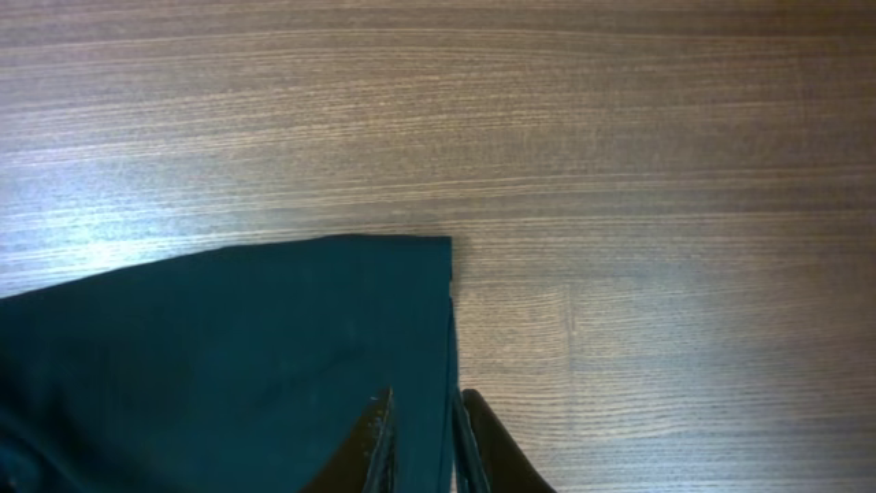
Input: What is the lateral distance, with direction, from the gripper tips to the dark fabric seen at (196, 364)? Tell me briefly.
Output: 15.0 centimetres to the left, more or less.
Input: How far in front of the end effector tip, along its axis, is the dark fabric seen at (196, 364)? Tell me briefly.
Output: 14.9 centimetres in the pointing direction.
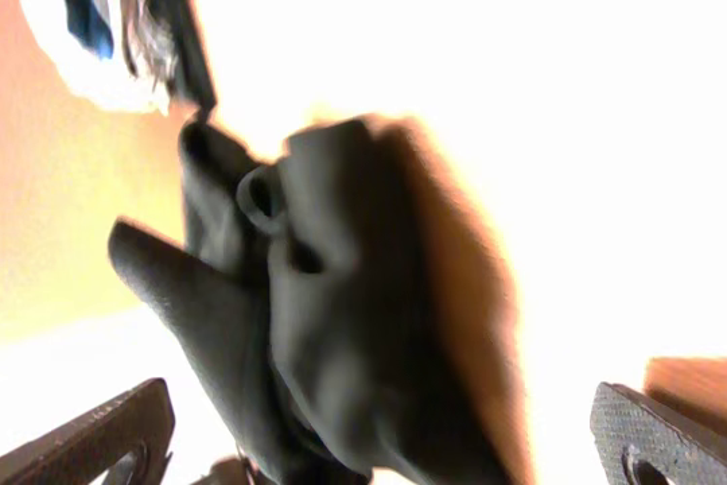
Input: What is the lateral distance, with direction, from the gripper tips to the dark fabric seen at (295, 309)? Tell me briefly.
Output: 3.0 centimetres to the left, more or less.
Input: How far in front of the end effector tip, along its axis, is the dark fabric seen at (295, 309)? Tell me briefly.
Output: 4.2 centimetres in the pointing direction.
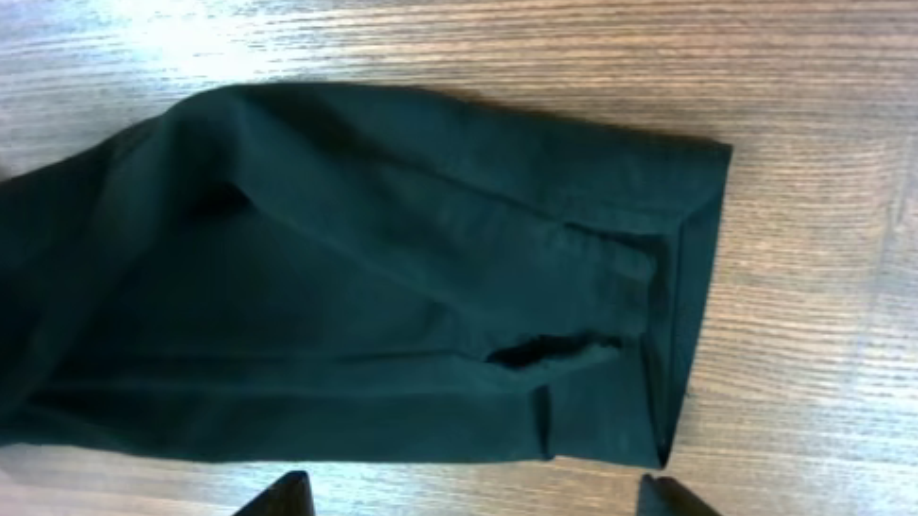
Input: What is the lateral distance, with direction, from the gripper tips to the garment seen at (367, 273)? Tell me briefly.
Output: 4.7 centimetres to the left, more or less.
Input: How far in front of the end effector tip, along its axis, is the garment seen at (367, 273)? Tell me briefly.
Output: 14.2 centimetres in the pointing direction.
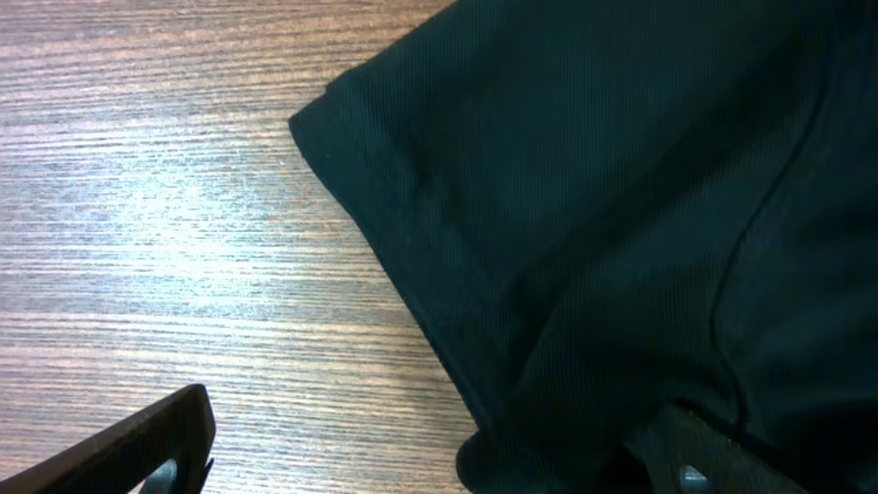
Input: What is the lateral distance, with direction, from the gripper tips to the dark fabric seen at (593, 159)? Tell me briefly.
Output: 4.5 centimetres to the right, more or less.
Input: How far in front of the end effector tip, along its axis, is the dark fabric seen at (593, 159)? Tell me briefly.
Output: 5.4 centimetres in the pointing direction.
